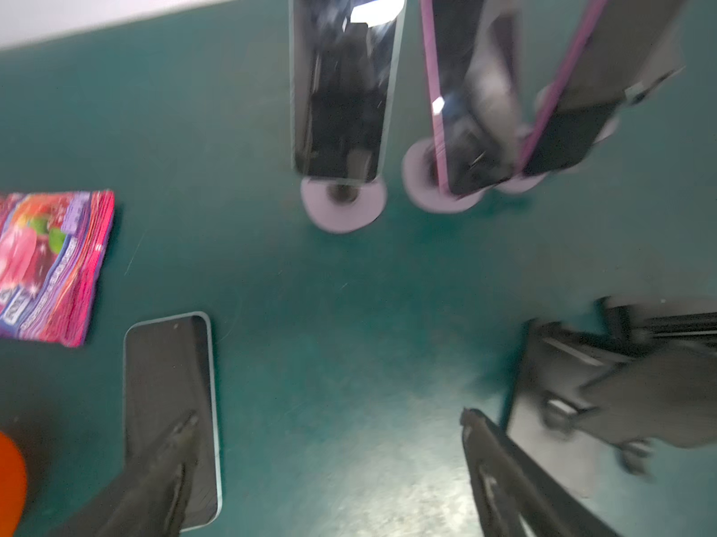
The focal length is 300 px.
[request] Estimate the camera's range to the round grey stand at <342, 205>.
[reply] 30.3 cm.
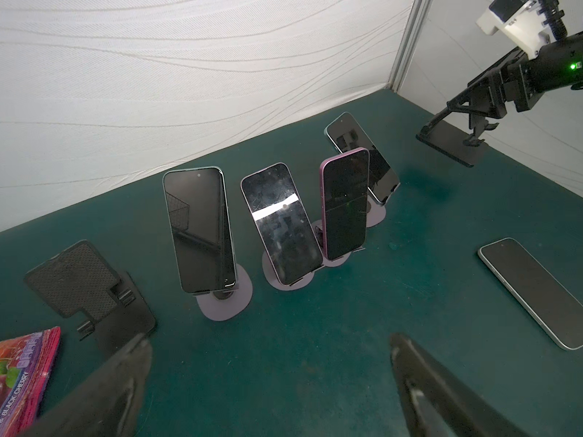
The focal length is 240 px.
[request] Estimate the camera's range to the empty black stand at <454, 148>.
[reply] 50.3 cm.
